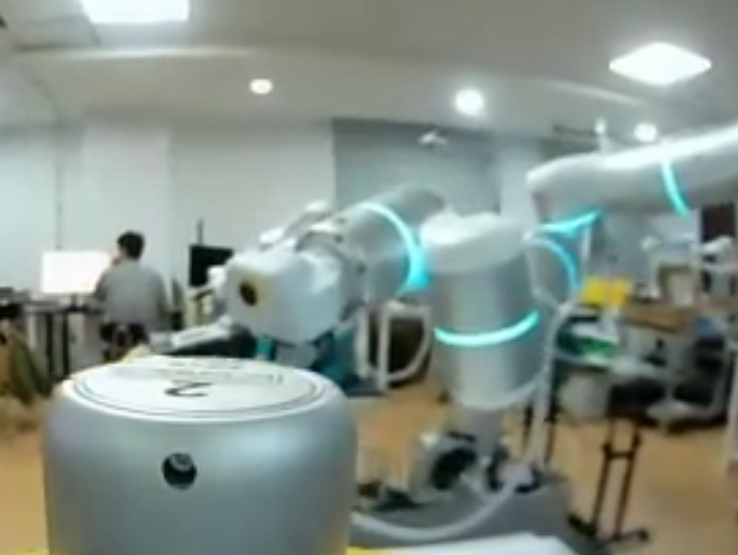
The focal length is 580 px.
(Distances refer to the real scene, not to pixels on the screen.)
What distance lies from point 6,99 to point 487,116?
423.6cm

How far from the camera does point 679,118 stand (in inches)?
192.31

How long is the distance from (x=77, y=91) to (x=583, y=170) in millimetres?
4381

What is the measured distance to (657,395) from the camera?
4.033 metres

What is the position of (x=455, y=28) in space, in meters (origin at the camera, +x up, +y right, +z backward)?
(1.611, 0.643, -3.562)

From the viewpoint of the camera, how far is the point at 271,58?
3847 mm

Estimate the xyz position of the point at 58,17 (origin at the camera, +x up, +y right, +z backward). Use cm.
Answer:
(162.6, -176.2, -288.3)

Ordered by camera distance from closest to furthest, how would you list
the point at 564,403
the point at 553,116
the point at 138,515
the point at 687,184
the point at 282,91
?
the point at 138,515 → the point at 687,184 → the point at 564,403 → the point at 282,91 → the point at 553,116

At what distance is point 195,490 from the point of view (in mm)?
68

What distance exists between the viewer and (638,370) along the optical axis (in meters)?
2.138

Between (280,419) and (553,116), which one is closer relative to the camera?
(280,419)

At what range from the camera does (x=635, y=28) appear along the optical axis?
3.291m

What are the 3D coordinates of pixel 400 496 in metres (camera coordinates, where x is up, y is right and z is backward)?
(-0.948, 0.173, -2.435)

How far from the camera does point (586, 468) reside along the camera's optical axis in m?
2.968

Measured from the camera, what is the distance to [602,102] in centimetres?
474.9

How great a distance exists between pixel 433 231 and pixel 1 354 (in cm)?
335.9

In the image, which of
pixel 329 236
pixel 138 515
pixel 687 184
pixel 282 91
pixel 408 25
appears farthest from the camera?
pixel 282 91

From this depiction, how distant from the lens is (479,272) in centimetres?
50.5

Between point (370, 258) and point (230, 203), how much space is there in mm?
4538

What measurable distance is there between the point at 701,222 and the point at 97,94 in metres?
5.420

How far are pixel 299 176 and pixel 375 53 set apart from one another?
146.0 cm

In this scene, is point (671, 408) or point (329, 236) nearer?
point (329, 236)

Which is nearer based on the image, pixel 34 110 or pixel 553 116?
pixel 34 110
